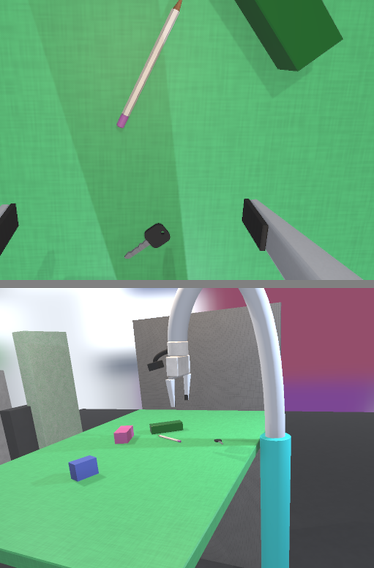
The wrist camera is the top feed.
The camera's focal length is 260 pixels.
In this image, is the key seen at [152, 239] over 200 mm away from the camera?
Yes
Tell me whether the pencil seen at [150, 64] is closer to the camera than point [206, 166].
Yes
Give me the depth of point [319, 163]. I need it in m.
That's 0.289 m.
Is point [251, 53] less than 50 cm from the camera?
Yes
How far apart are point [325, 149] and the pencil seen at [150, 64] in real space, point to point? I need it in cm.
Best guess: 19.0 cm.
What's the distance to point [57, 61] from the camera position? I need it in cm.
It's about 20.3 cm away.
